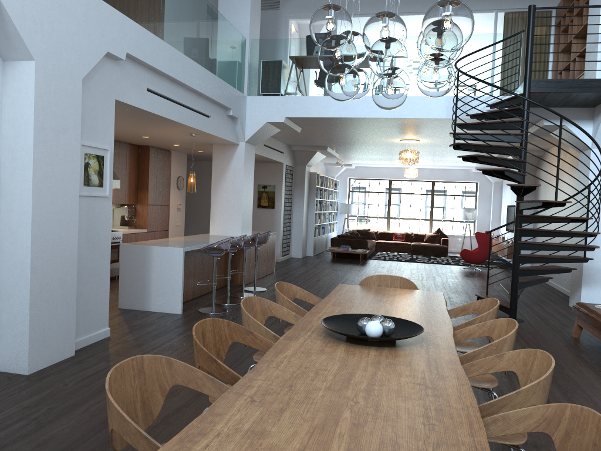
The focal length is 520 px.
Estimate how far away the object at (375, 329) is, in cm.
293.1
